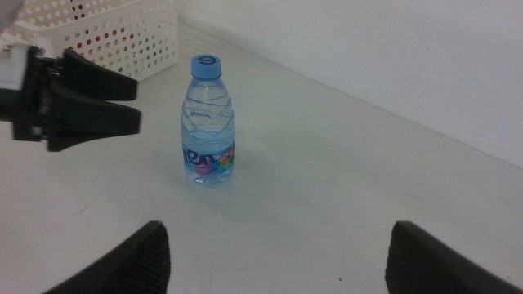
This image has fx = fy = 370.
**Question:** What gripper opening do I need for the bottle, in meters? Tell me briefly.
**Answer:** Roughly 0.060 meters.

**Question:** which one closer to camera, the white basket at (120, 32) or the bottle? Tell me briefly.
**Answer:** Going with the bottle.

